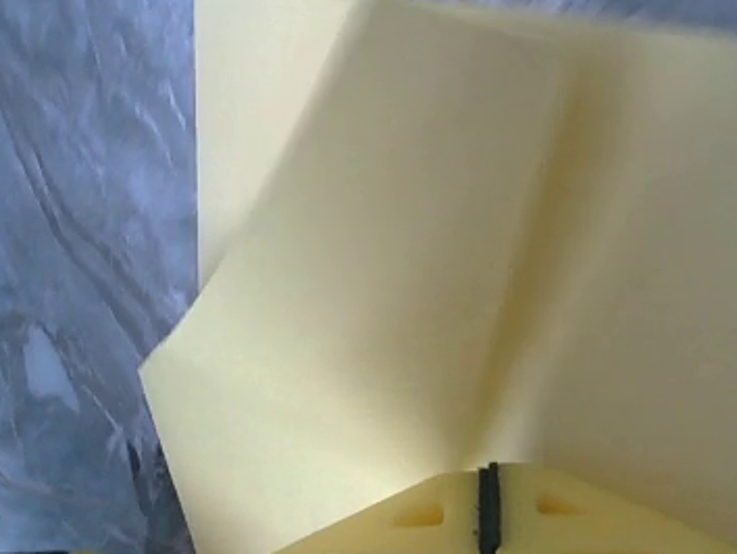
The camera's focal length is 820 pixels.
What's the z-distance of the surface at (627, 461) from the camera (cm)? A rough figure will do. about 9 cm
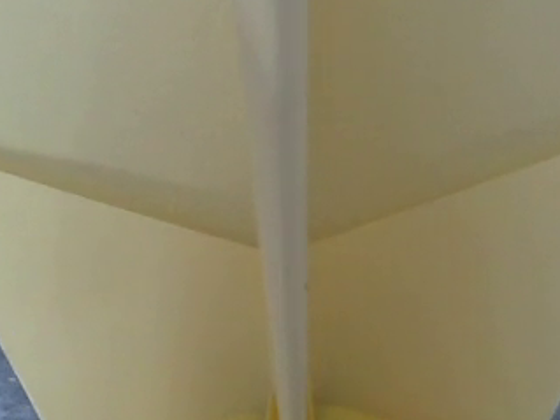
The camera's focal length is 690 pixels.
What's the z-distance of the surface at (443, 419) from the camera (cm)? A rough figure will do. about 10 cm
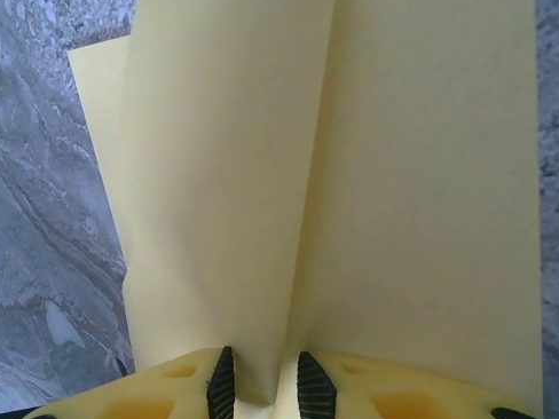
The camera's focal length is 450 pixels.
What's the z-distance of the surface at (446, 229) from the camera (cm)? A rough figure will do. about 7 cm
